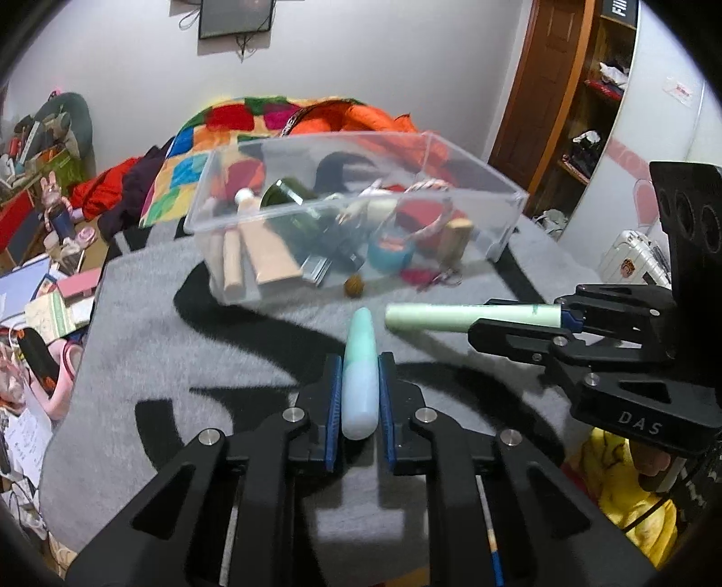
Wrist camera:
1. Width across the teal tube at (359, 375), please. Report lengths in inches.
0.6 inches
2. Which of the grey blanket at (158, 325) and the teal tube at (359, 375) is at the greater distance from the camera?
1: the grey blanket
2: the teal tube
1
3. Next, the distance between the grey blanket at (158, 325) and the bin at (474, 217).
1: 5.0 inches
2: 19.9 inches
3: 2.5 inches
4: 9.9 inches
4
